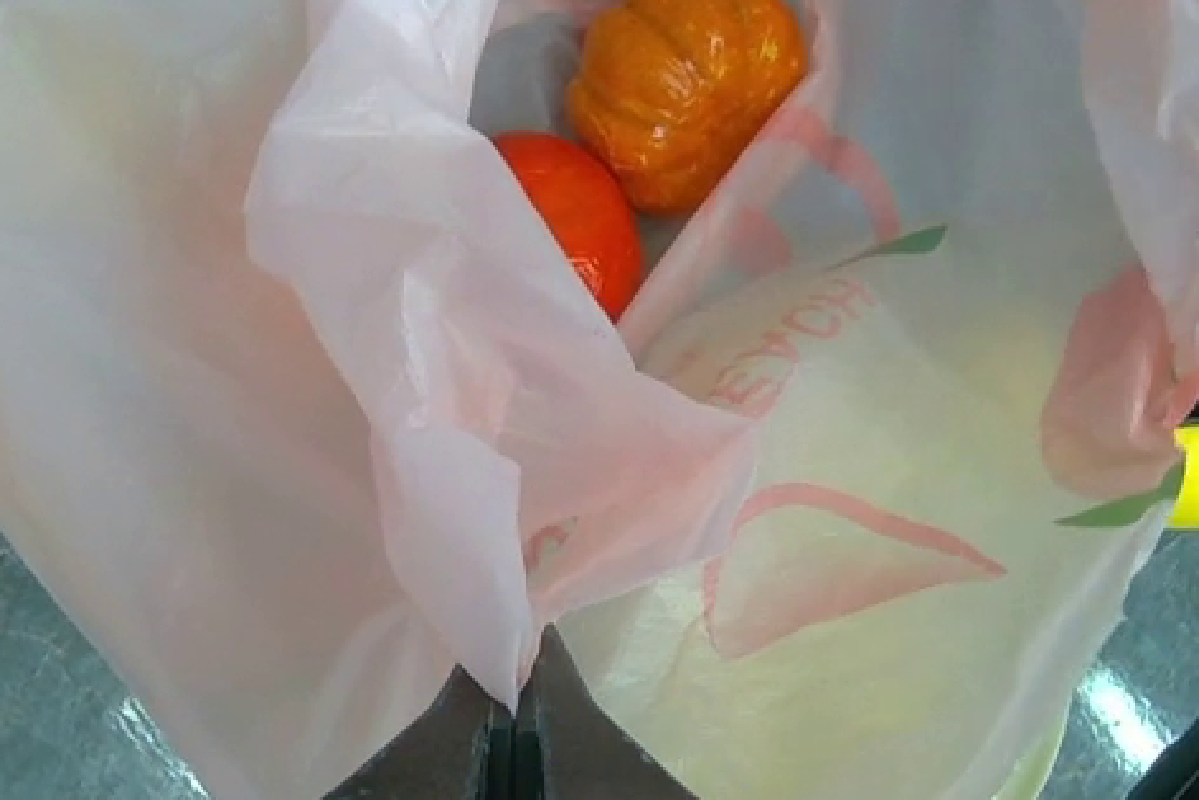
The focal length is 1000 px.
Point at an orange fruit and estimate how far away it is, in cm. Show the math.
Position in the image: (582, 209)
Endpoints: (536, 133), (636, 286)
Size in pixels = sqrt((636 - 536)**2 + (286 - 133)**2) = 183 px
Physical size ~ 5.6 cm
Depth = focal length * physical size / size in pixels = 1000 * 5.6 / 183 = 30.6 cm
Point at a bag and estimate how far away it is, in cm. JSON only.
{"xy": [153, 128], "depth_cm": 21.7}
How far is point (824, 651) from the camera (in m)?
0.23
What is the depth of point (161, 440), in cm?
20.8
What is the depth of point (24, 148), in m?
0.21
